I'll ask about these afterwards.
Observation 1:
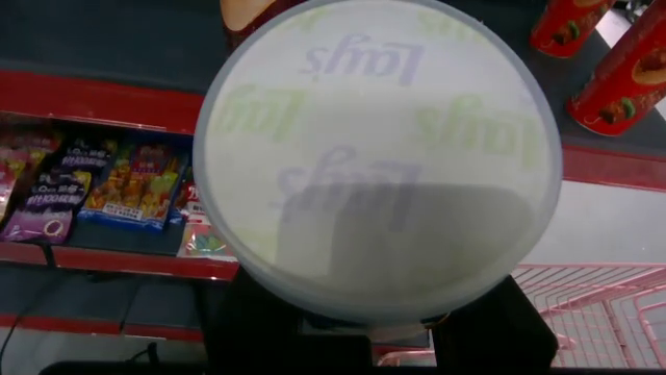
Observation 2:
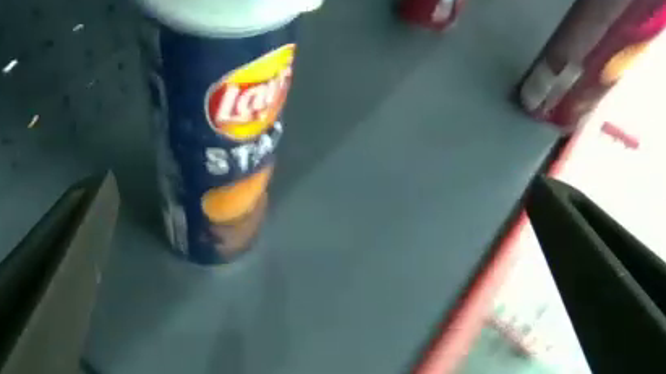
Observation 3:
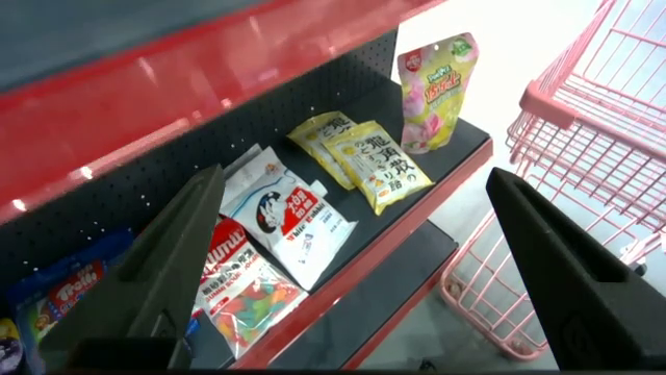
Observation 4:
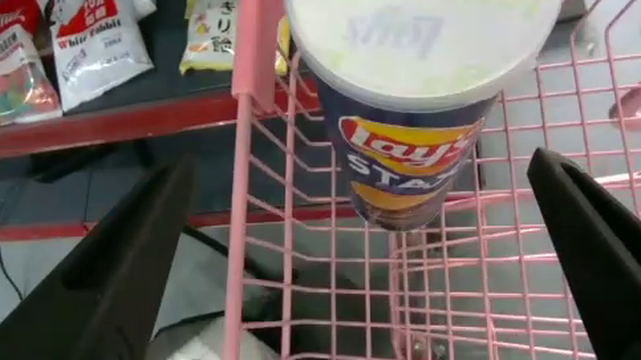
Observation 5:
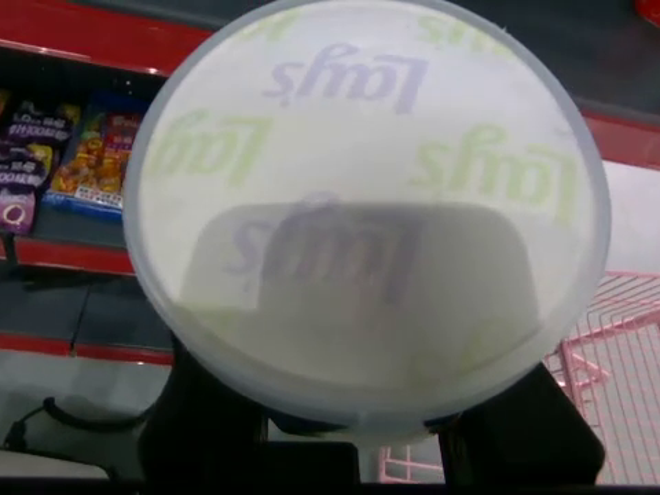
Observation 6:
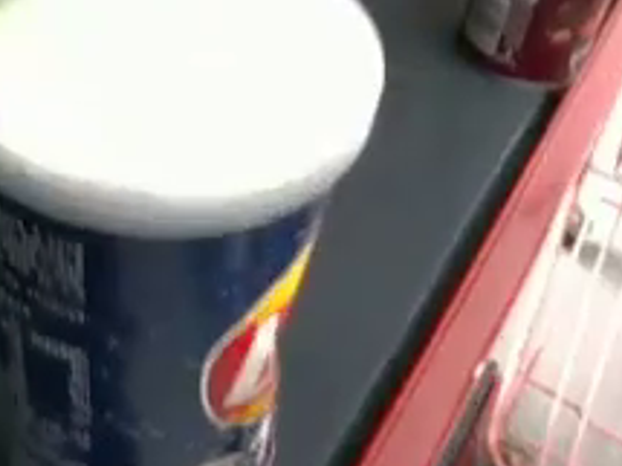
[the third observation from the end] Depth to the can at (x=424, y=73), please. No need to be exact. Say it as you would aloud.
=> Eleven centimetres.
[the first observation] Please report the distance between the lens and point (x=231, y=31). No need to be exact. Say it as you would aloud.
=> Twenty-eight centimetres.
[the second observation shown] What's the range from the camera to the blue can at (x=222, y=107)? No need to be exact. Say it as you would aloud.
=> Twenty-two centimetres.
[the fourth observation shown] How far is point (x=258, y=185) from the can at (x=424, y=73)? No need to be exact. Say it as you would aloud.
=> Eighty-three centimetres.
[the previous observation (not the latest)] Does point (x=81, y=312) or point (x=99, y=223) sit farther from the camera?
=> Point (x=81, y=312).
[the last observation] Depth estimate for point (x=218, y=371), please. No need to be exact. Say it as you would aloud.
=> Seventeen centimetres.
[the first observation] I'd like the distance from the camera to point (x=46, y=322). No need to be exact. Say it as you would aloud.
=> Ninety-five centimetres.
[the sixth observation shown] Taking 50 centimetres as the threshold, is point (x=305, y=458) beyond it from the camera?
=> No.
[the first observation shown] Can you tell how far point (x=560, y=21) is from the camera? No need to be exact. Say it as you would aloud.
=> Forty-four centimetres.
